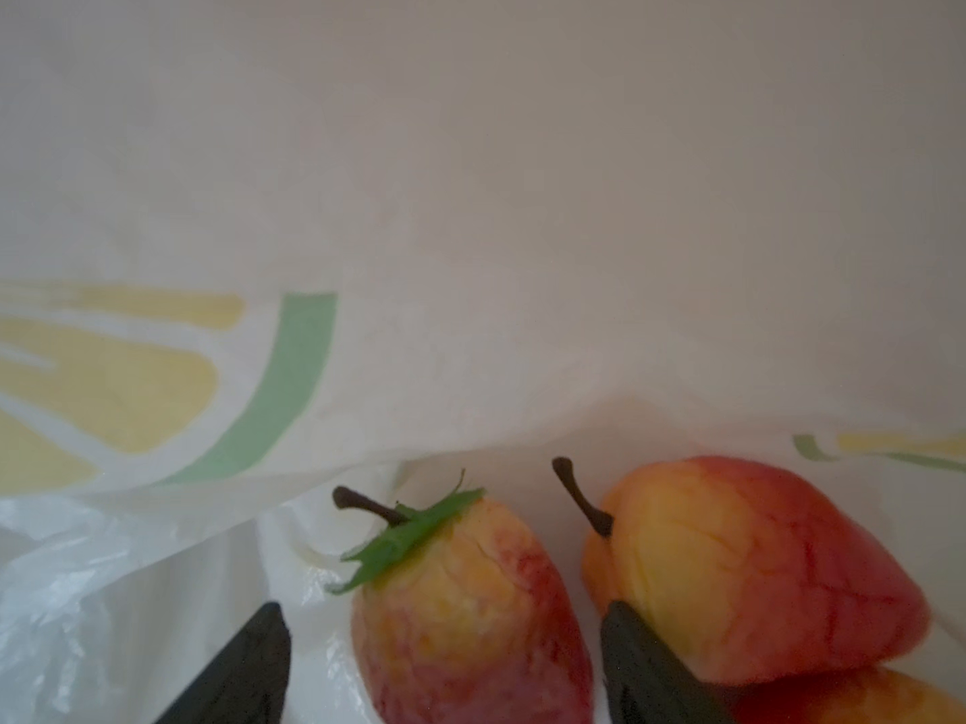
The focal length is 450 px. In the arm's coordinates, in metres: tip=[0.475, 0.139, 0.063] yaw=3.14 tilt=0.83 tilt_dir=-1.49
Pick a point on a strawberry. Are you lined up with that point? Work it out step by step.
Strawberry: at (472, 646)
Spot straight below the gripper: (438, 626)
Error right in the picture ≈ 0.007 m
Error up in the picture ≈ -0.003 m
Picture right, in the arm's axes = (cos(yaw), sin(yaw)) = (cos(3.14), sin(3.14)) = (-1.000, 0.002)
Picture up, in the arm's axes = (-sin(yaw), cos(yaw)) = (-0.002, -1.000)
Move = error right · picture right + error up · picture up = 0.007 · (-1.000, 0.002) + (-0.003) · (-0.002, -1.000) = (-0.007, 0.003) m
New position = tip + move = (0.475, 0.139) + (-0.007, 0.003) = (0.468, 0.142) m
Distance to move = √((-0.007)² + 0.003²) = 0.008 m
Lined up (within 0.02 m)? 0.008 < 0.02, so yes
